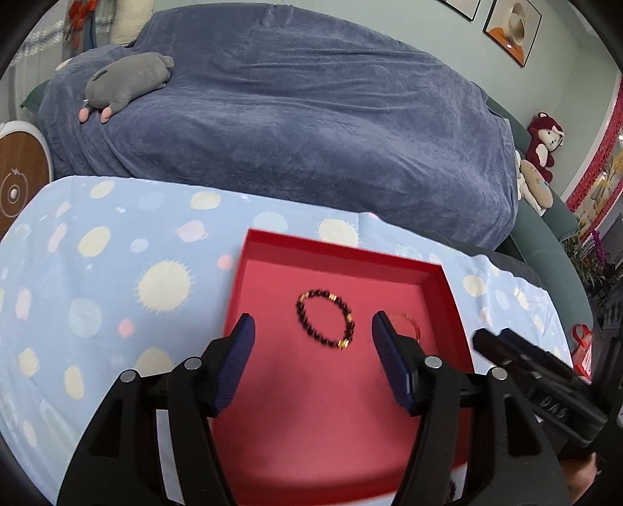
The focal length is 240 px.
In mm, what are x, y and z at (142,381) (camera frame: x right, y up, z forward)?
(-60, -46, 60)

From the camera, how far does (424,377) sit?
7.0 centimetres

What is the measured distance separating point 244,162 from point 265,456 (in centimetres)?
70.8

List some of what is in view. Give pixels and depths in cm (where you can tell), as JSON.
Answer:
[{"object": "thin gold bangle", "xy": [409, 324]}, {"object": "grey plush toy", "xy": [129, 81]}, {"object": "dark beaded bracelet", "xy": [325, 318]}, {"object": "red shallow box", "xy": [339, 249], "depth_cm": 25.3}, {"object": "dark blue blanket", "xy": [292, 116], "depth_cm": 71.3}]

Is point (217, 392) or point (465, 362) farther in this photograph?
point (465, 362)

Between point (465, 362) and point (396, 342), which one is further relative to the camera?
point (465, 362)

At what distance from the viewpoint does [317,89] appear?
33.45 inches

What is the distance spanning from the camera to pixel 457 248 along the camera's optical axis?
0.410 m

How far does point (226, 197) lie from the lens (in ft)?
1.070

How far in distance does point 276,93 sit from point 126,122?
614mm

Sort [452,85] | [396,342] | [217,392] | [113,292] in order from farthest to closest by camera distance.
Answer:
[452,85] > [113,292] > [396,342] > [217,392]

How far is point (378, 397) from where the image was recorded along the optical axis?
0.649ft

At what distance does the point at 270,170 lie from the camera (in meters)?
0.697

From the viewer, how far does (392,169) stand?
74.5cm

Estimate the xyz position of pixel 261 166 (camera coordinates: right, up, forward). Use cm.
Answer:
(-15.3, 26.4, 68.3)

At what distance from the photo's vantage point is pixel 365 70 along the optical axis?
0.852 metres

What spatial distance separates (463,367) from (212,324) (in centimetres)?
26.5

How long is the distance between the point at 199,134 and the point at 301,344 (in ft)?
2.236
